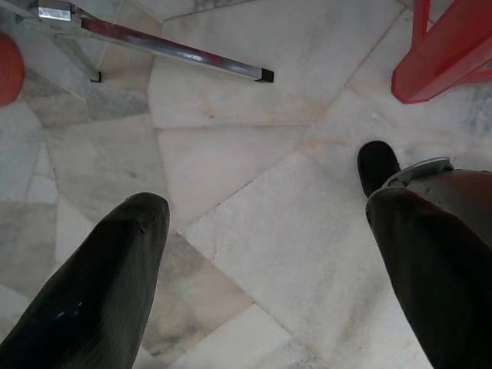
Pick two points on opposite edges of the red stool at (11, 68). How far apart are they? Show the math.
Actual size ~ 14.5 cm
Endpoints: (11, 40), (11, 101)
Size in the image = 101 - 40 = 61 px
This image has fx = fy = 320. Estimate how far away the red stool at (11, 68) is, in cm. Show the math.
Depth = focal length * actual size / size in the image = 320 * 14.5 / 61 = 76.1 cm
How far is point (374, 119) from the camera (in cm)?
60.1
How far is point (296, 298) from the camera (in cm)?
67.2
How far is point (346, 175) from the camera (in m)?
0.623
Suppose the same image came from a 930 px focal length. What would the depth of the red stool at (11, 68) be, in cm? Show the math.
Depth = focal length * actual size / size in the image = 930 * 14.5 / 61 = 221.1 cm
